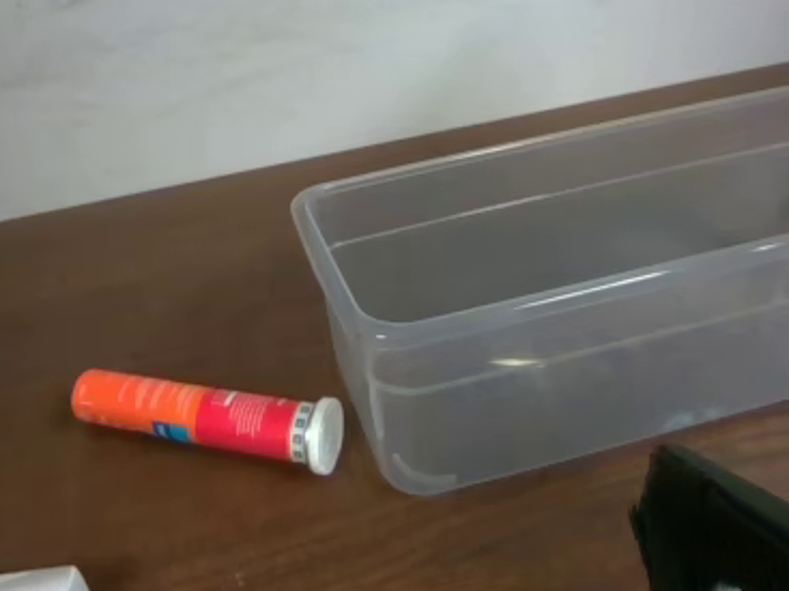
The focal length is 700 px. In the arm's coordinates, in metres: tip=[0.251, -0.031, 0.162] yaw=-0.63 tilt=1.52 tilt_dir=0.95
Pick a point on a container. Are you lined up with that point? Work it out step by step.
Container: pixel (605, 282)
Going straight down, the gripper lands: below the image
Gap right in the image ≈ 0.104 m
Gap up in the image ≈ 0.158 m
Image right, in the arm's axes = (cos(yaw), sin(yaw)) = (cos(-0.63), sin(-0.63)) = (0.808, -0.589)
Image up, in the arm's axes = (-sin(yaw), cos(yaw)) = (0.589, 0.808)
Move = gap right · image right + gap up · image up = 0.104 · (0.808, -0.589) + 0.158 · (0.589, 0.808) = (0.177, 0.066) m
New position = tip + move = (0.251, -0.031) + (0.177, 0.066) = (0.428, 0.035) m
Length of the move = √(0.177² + 0.066²) = 0.189 m
Lined up (within 0.02 m)? 0.189 ≥ 0.02, so no
